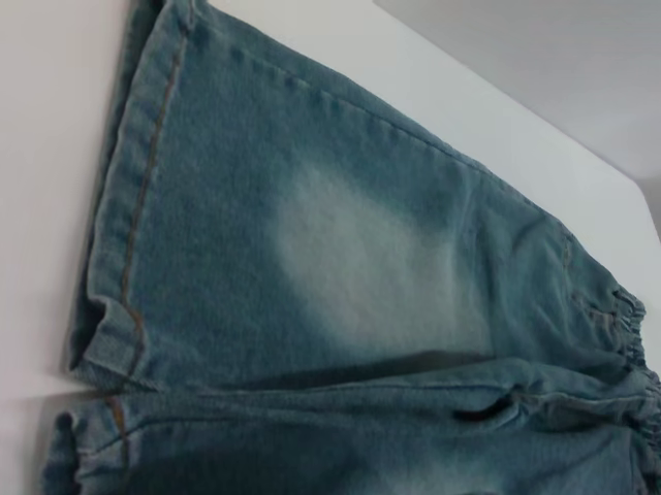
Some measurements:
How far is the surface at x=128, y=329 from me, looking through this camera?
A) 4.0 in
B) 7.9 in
B
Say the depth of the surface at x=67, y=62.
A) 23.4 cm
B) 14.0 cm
A
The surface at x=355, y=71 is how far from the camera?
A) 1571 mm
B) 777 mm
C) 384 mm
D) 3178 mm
C
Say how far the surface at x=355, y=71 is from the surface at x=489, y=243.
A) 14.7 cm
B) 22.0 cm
A
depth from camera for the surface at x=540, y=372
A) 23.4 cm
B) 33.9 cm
B
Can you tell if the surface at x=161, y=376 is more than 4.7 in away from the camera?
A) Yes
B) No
A
